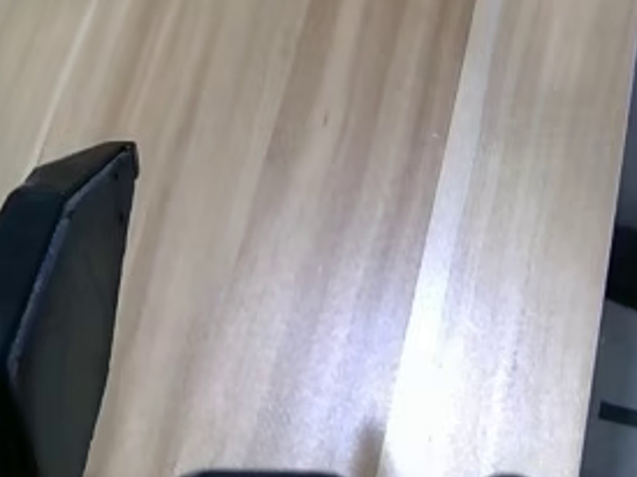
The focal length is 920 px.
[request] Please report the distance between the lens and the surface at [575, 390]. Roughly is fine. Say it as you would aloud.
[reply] twenty-six centimetres
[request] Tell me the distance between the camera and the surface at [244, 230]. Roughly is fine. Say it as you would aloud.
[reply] twenty-nine centimetres
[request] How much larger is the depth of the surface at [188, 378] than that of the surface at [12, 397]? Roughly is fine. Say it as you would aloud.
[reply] twenty centimetres
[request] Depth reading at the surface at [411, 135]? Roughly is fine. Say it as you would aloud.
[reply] twenty-nine centimetres
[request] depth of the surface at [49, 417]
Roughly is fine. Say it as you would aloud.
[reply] nine centimetres
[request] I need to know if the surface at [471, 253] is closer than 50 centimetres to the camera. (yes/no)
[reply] yes
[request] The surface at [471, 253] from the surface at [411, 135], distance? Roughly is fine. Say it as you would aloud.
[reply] four centimetres
